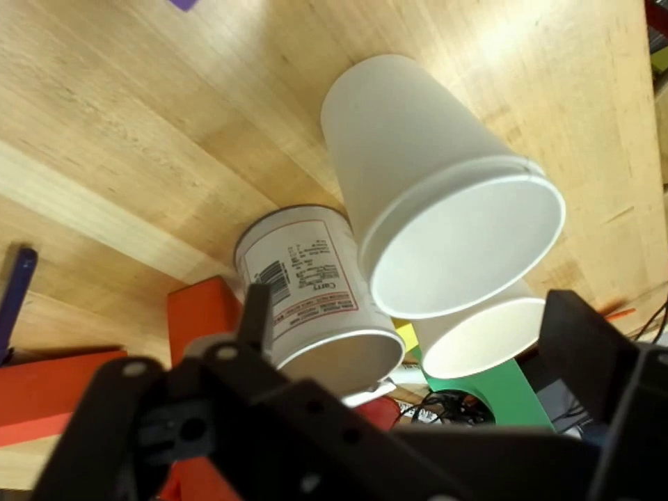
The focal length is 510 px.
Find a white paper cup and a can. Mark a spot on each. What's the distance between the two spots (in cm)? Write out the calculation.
White paper cup: at (453, 202), depth: about 17.4 cm
Can: at (323, 322), depth: about 24.0 cm
Difference in the image plane: about 6.6 cm
Depth difference = 24.0 - 17.4 = 6.6 cm
Distance = sqrt(difference in the image plane^2 + depth difference^2) = sqrt(6.6^2 + 6.6^2) = 9.3 cm
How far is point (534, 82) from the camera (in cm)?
26.7
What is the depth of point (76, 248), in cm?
26.5
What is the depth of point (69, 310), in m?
0.30
